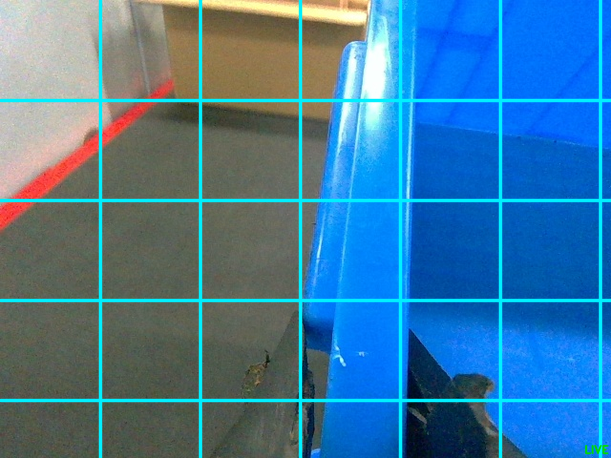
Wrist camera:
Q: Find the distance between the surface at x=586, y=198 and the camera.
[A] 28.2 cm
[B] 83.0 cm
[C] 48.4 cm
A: [A]
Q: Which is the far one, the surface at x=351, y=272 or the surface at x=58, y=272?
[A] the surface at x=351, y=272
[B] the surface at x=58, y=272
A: [B]
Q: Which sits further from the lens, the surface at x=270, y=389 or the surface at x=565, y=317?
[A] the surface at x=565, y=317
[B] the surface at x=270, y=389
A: [A]
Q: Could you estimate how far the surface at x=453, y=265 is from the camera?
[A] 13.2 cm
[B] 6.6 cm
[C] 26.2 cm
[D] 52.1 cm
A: [C]
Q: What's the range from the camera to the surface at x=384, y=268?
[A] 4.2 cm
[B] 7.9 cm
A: [B]
